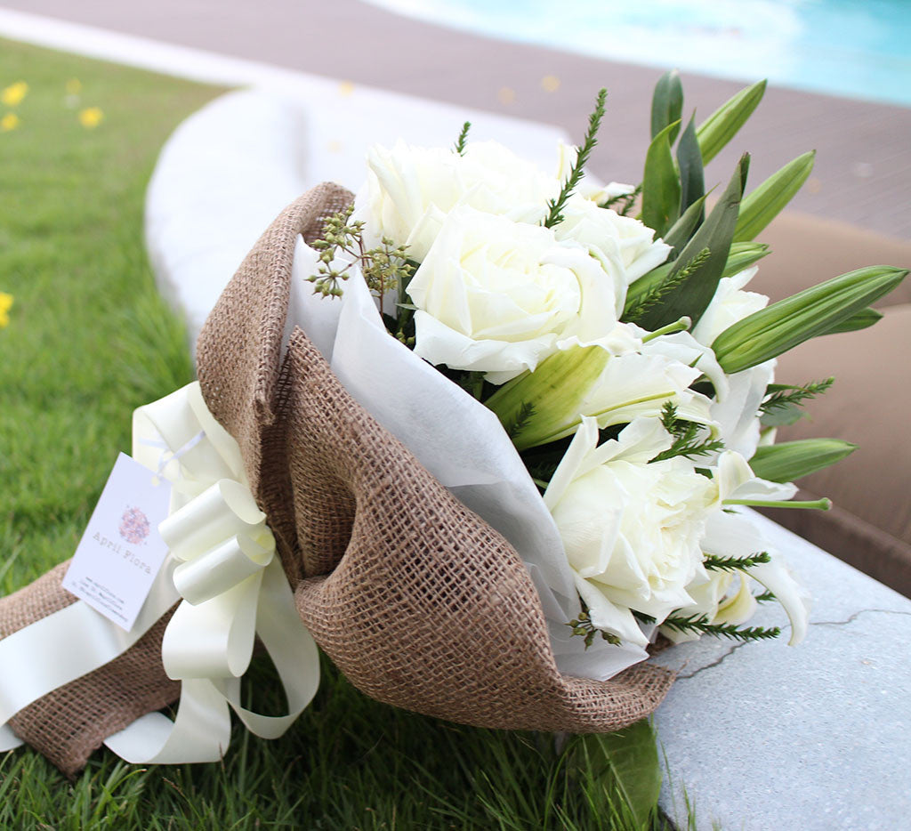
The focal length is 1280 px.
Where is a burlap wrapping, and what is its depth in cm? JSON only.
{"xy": [383, 530], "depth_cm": 64.0}
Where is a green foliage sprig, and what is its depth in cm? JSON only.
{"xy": [713, 629], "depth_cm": 73.9}
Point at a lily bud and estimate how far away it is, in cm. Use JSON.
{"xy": [594, 392], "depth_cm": 66.8}
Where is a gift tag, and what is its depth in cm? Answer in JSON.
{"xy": [121, 544], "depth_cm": 84.5}
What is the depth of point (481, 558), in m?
0.646
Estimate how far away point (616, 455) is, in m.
0.675
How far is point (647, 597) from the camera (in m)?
0.650
